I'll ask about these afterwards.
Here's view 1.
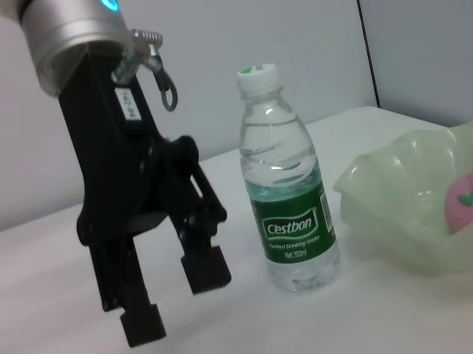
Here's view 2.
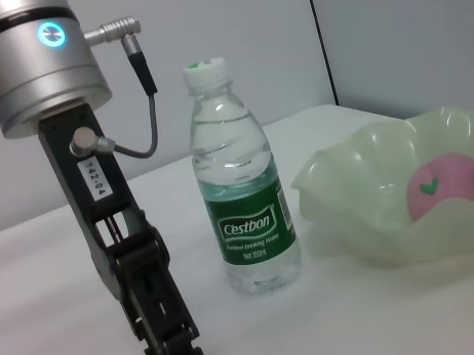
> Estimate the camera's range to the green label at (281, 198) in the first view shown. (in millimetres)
about 440 mm
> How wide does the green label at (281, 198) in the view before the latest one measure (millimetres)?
about 56 mm
